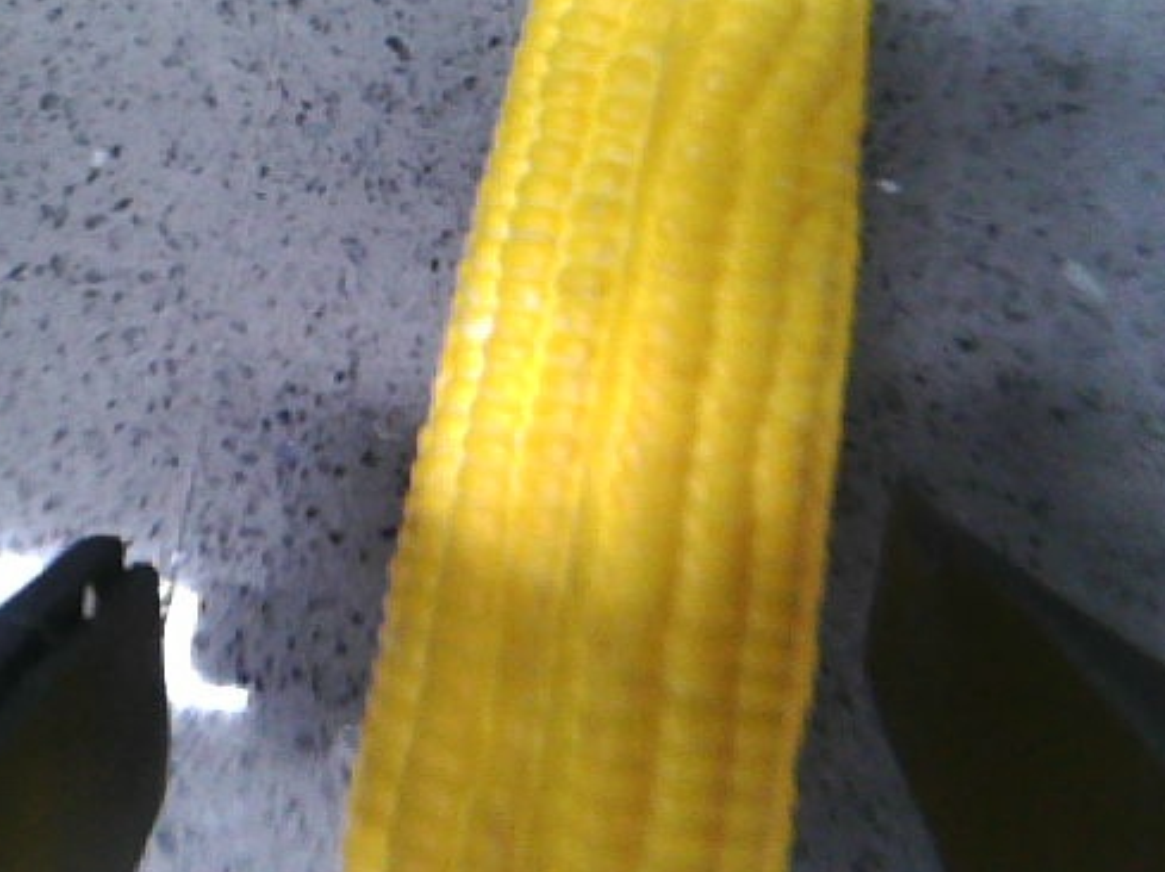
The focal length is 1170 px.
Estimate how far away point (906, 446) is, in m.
0.168
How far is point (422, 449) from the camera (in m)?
0.135
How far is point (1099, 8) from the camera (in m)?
0.174
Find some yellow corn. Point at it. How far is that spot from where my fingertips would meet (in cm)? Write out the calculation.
Where the fingertips would meet: pixel (517, 613), depth ≈ 11.7 cm
Yellow corn: pixel (599, 642), depth ≈ 11.7 cm
Ahead = object depth − fingertip depth = 11.7 − 11.7 = 0.0 cm
Right of the fingertips ≈ 0.8 cm
Down from the fingertips ≈ 0.3 cm
Total distance = √(ahead² + right² + down²) = √(0.0² + 0.8² + 0.3²) = 0.9 cm
